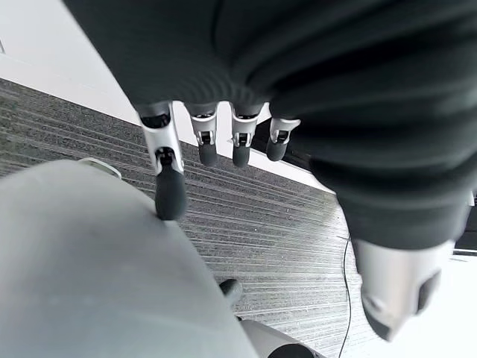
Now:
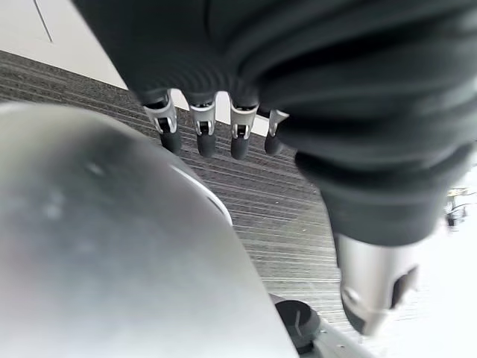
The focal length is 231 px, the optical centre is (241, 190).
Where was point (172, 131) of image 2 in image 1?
moved
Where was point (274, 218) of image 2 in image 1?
[253, 247]
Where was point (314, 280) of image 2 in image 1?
[293, 309]
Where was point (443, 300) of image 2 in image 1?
hidden
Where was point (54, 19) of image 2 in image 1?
[10, 27]
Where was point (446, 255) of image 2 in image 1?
hidden
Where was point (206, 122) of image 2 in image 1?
moved
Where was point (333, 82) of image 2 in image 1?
on the gripper
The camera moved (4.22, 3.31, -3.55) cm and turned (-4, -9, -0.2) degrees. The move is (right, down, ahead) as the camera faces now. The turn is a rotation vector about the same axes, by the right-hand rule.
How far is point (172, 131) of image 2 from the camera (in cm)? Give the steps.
Match in image 1: it moved, so can't triangulate
Estimated depth ≈ 15.8 cm
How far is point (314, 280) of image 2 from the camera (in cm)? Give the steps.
Match in image 1: (293, 309)
Lens distortion: small
Corrected for the turn = (293, 309) rotated by (4, 9, 0.2) degrees = (330, 295)
Shift in x = 330 − 314 = 16 px
Pixels from centre = 330 − 241 = 89 px
Depth = (focal length × move right − pixels from centre × move ahead) / shift = (231 × 4.22 − 89 × (-3.55)) / 16 = (974.82 − (-315.95)) / 16 = 1290.77 / 16 = 80.7 cm
